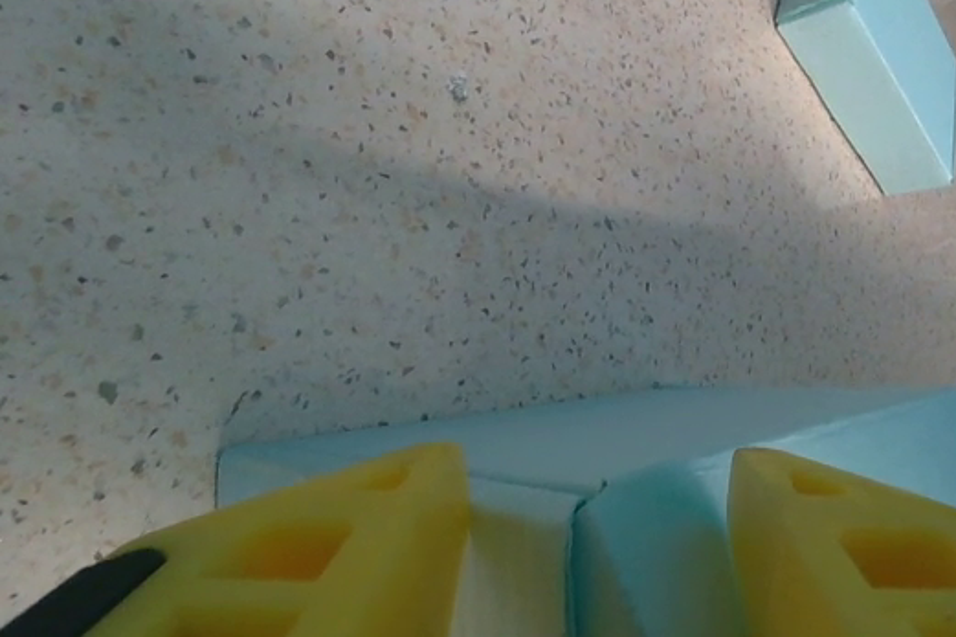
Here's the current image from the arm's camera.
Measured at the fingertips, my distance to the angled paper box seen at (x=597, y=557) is 1.2 centimeters.
